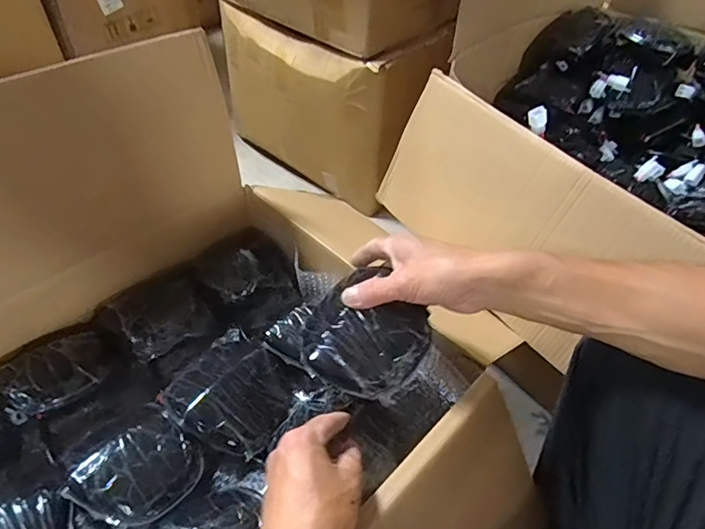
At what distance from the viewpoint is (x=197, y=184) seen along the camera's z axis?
64.0 cm

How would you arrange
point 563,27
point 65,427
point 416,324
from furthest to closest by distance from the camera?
1. point 563,27
2. point 65,427
3. point 416,324

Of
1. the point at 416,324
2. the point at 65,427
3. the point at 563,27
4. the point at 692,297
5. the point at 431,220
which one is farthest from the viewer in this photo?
the point at 563,27

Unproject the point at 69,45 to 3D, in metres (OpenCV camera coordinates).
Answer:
(-0.731, -0.566, 1.237)

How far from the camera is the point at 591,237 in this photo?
0.596m

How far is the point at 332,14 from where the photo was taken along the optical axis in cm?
97.8

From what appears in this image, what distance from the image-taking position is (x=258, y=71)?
119.9 cm

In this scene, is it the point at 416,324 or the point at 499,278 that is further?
the point at 416,324

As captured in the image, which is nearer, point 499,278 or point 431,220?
point 499,278

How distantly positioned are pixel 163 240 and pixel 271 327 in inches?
7.90

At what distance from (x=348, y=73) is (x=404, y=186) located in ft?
1.198

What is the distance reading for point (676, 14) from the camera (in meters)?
0.994

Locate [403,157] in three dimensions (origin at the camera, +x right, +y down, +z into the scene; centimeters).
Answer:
(8.3, -17.4, 78.2)

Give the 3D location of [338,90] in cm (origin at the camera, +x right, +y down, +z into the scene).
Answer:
(-3.1, -38.0, 104.7)

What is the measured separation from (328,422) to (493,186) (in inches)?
16.38

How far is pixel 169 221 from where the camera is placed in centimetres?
64.1

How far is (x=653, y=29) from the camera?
2.693 ft

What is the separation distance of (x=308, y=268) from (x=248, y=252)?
91mm

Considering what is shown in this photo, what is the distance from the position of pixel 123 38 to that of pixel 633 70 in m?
1.277

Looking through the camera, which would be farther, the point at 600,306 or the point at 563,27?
the point at 563,27

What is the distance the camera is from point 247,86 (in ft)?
4.163

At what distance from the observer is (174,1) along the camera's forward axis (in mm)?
1413

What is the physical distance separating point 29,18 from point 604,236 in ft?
2.925
